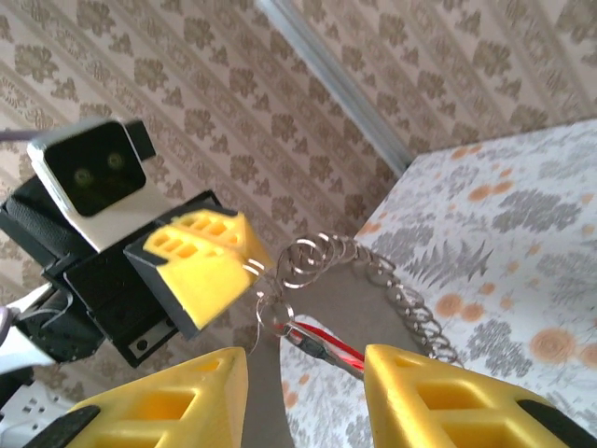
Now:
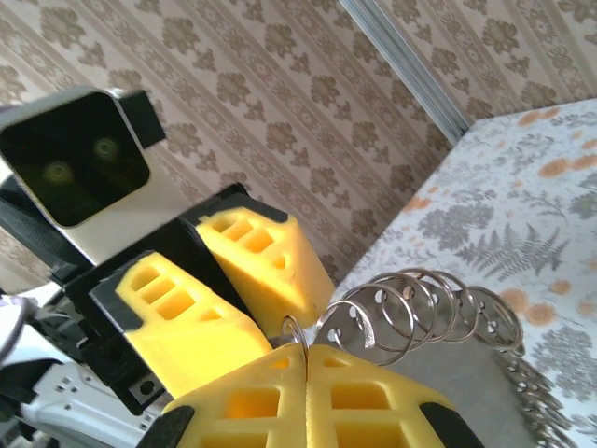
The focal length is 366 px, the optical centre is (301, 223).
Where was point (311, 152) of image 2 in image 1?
[272, 182]
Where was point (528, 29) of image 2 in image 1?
[452, 80]
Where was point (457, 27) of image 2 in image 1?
[396, 77]
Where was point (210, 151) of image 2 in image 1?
[177, 181]
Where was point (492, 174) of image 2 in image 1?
[431, 199]
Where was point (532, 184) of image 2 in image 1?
[463, 207]
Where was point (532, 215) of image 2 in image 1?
[464, 232]
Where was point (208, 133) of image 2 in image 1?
[175, 163]
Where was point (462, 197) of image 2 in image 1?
[407, 220]
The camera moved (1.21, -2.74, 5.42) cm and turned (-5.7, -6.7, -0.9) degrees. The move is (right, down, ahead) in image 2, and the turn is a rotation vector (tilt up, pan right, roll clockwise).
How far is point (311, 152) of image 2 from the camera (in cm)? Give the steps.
Same point in image 1: (272, 182)
Lens distortion: small
Corrected for the turn = (272, 182) rotated by (5.7, 6.7, 0.9) degrees = (316, 145)
Disparity in y = 145 − 152 = -7 px, too small to triangulate
Depth by eye ≈ 79.3 cm
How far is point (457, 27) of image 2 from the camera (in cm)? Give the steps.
Same point in image 1: (396, 77)
Lens distortion: small
Corrected for the turn = (396, 77) rotated by (5.7, 6.7, 0.9) degrees = (452, 28)
Disparity in x = 452 − 457 = -5 px, too small to triangulate
Depth by eye ≈ 66.8 cm
